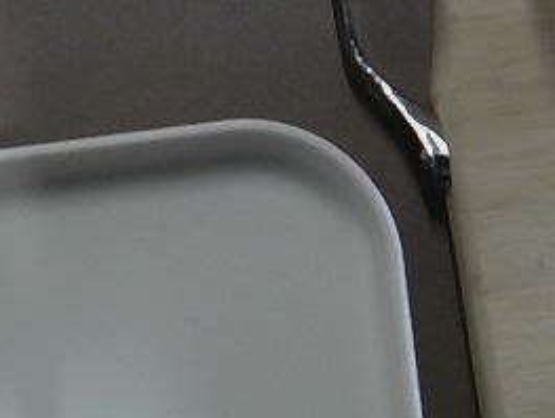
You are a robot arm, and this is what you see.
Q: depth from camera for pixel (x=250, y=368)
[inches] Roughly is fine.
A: 9 in from the camera.
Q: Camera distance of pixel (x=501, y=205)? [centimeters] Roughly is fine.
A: 21 cm from the camera.
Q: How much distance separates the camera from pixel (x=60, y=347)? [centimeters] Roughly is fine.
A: Maybe 23 cm.
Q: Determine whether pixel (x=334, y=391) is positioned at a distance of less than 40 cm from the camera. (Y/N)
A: Y
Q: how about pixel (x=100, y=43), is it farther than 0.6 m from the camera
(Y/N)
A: N
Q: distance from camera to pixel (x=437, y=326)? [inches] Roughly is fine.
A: Looks like 9 in.
